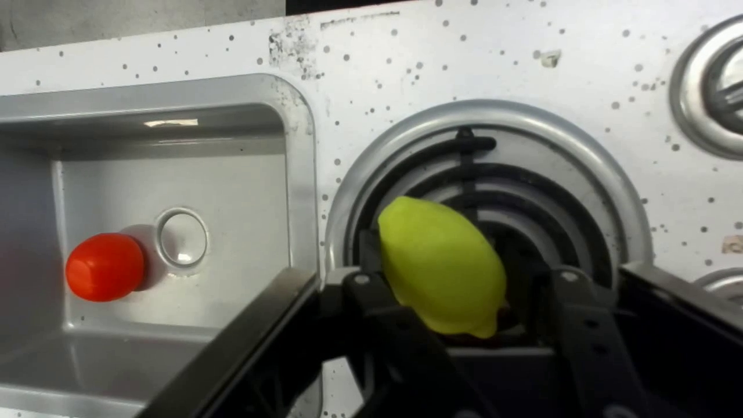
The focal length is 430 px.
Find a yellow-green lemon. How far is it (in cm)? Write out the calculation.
Pixel: (442, 264)
Endpoints: (380, 214), (497, 315)
Size in pixels = √((497 − 380)² + (315 − 214)²) = 155 px
Physical size ≈ 5.6 cm
Depth = focal length × physical size / size in pixels = 430 × 5.6 / 155 = 15.5 cm
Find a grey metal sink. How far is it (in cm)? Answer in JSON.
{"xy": [300, 169], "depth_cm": 20.0}
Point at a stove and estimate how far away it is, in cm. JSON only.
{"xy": [491, 111], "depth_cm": 17.4}
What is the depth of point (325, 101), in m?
0.20
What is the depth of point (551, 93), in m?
0.17
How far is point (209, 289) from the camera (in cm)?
30.1
